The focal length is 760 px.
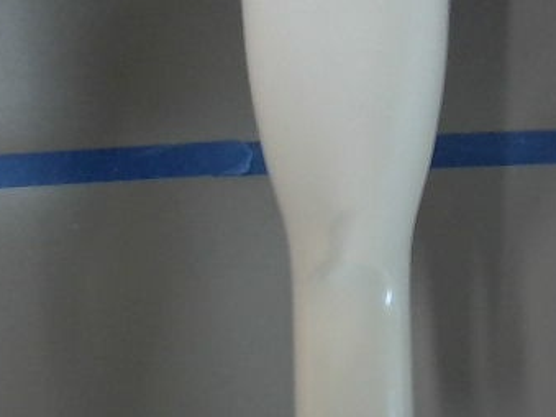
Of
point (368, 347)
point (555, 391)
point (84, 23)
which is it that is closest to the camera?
point (368, 347)

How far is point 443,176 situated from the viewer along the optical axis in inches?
8.67

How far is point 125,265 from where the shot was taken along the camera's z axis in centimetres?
23.1

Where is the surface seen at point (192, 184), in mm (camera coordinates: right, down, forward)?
(-25, -7, 223)

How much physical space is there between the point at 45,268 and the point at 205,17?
0.294ft

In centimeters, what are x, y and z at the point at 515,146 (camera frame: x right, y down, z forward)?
(6.8, -1.8, 21.7)

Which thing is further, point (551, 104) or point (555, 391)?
point (555, 391)

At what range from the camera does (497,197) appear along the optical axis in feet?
0.73

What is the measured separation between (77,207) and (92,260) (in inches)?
0.66

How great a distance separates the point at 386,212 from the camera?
0.15 meters

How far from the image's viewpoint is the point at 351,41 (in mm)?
143

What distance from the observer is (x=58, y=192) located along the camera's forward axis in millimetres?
225

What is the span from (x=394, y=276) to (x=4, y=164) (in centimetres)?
12.9

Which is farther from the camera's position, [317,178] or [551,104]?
[551,104]

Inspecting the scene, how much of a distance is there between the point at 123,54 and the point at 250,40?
0.07m

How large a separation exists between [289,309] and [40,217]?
0.08 meters

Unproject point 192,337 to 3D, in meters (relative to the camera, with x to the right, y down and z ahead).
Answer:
(-0.027, 0.041, 0.238)

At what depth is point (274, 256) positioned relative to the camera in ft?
0.75

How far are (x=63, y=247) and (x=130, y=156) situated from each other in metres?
0.04

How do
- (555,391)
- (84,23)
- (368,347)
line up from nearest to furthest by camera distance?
(368,347) → (84,23) → (555,391)

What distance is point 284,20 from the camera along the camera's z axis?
0.15m

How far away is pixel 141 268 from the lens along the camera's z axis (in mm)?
231

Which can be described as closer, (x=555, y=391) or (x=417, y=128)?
(x=417, y=128)
